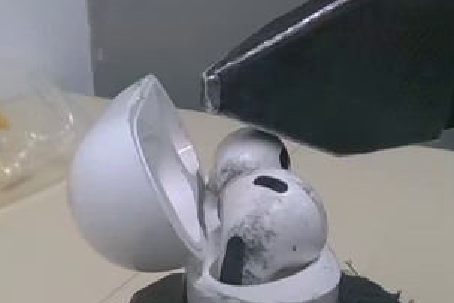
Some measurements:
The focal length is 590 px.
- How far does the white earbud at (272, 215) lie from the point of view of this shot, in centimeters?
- It's 7.2 centimeters away.
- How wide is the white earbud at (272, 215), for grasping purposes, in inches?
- roughly 0.5 inches
